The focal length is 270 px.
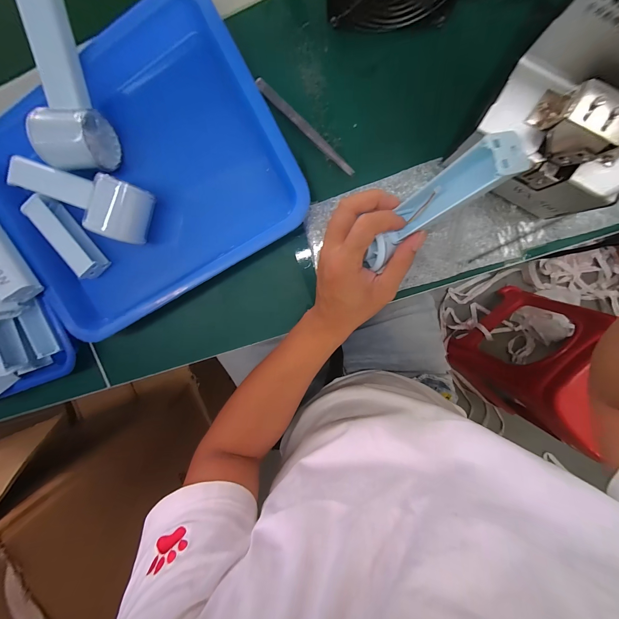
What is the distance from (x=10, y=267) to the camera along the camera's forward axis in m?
0.293

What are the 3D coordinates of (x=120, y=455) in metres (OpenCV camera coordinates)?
(-0.327, 0.253, 0.463)

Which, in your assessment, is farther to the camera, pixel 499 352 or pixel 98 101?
pixel 499 352

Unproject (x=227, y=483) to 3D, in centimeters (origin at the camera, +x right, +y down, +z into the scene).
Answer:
(-8.4, 17.8, 27.2)

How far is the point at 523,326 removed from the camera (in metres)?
0.976

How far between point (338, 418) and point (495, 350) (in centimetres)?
94.9

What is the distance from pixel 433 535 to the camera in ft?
0.623

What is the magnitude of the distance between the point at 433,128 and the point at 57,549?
0.656 m

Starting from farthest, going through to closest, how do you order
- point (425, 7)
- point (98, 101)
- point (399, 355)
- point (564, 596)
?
point (399, 355), point (98, 101), point (425, 7), point (564, 596)

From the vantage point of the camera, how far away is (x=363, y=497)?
233 mm

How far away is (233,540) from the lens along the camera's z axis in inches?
9.27

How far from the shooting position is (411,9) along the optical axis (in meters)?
0.247

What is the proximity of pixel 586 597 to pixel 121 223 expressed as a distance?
1.472ft

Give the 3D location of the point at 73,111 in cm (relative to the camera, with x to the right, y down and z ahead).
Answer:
(-24.1, -20.2, 27.3)

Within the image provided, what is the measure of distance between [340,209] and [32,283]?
345 millimetres

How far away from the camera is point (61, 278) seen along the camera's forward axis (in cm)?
31.6

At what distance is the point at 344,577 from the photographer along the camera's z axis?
7.03 inches

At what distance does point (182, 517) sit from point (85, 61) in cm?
45.6

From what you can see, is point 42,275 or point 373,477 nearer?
point 373,477

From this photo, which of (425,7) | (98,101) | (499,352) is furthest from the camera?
(499,352)

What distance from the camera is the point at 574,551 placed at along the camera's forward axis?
0.164 m

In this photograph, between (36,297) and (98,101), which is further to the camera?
(36,297)

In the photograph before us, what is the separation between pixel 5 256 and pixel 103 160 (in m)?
0.153
